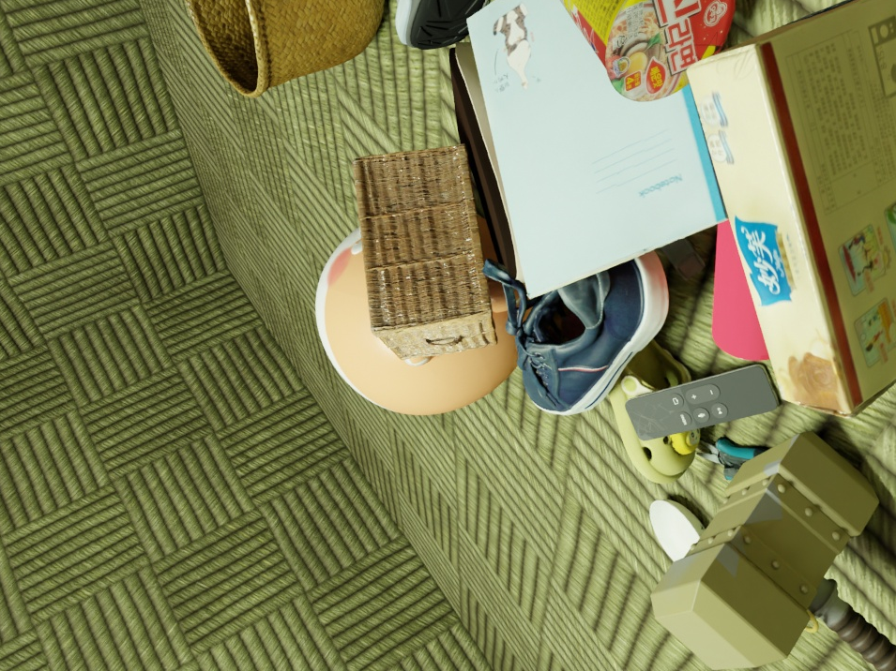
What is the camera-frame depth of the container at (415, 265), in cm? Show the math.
Opposite edges: (402, 152), (434, 356)
Real size across the view ≈ 20.9 cm
Apparent size = √((434 - 402)² + (356 - 152)²) = 206 px
Focal length ≈ 860 px
Depth = focal length · real size / apparent size = 860 · 20.9 / 206 = 87.3 cm
